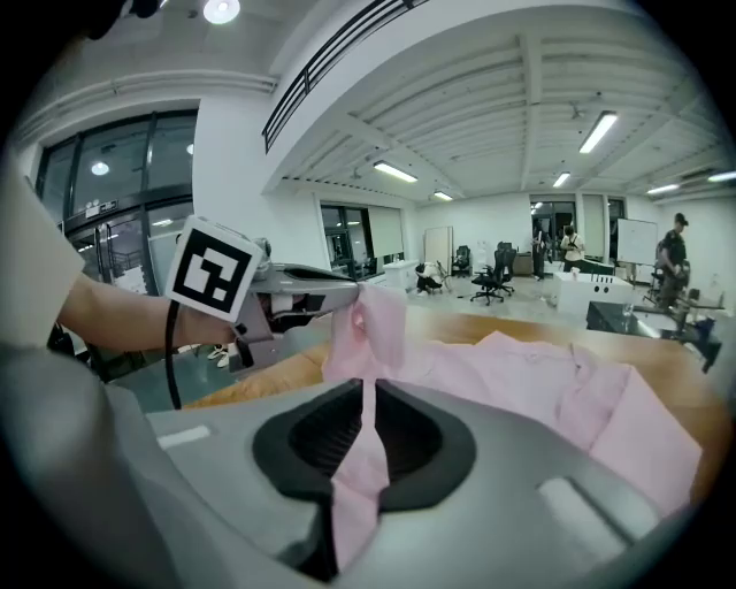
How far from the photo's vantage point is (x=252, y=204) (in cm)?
250.4

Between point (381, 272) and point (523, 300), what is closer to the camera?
point (523, 300)

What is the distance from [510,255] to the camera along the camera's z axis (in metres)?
2.94

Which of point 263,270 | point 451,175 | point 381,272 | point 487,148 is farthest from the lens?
point 381,272

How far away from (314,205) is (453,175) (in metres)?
3.41

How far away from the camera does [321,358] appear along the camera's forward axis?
0.41 metres

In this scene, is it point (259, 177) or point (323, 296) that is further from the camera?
point (259, 177)

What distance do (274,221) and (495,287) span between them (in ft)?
14.46

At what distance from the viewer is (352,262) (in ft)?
15.36

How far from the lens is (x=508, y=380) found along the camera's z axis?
23.3cm

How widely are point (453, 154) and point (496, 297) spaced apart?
9.582 feet

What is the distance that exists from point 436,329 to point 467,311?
299.8cm

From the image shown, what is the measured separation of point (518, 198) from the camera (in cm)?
399.4

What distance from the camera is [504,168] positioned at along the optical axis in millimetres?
2824

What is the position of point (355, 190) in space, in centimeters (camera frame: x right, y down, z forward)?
(-37.2, -274.0, 416.0)

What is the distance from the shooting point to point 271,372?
36.9 cm

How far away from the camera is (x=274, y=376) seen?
349 mm

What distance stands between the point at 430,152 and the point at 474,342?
3.46 meters

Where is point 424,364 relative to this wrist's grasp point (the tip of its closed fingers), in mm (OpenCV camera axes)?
(114, 83, 210)

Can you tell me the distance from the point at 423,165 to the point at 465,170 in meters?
1.30

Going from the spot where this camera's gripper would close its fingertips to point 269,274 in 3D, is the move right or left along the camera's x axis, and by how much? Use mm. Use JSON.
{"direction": "left", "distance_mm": 95}

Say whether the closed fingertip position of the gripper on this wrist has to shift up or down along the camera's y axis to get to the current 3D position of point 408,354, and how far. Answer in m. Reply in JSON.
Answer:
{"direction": "down", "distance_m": 0.074}

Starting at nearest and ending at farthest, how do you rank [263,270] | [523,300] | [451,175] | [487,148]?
[263,270] < [487,148] < [523,300] < [451,175]

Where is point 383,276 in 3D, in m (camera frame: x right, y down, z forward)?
(0.420, -0.549, 5.355)

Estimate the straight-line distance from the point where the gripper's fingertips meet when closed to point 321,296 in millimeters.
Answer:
100

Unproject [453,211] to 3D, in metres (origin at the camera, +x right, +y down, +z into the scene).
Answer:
(2.964, -2.953, 5.455)

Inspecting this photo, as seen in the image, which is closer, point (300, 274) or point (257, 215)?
point (300, 274)
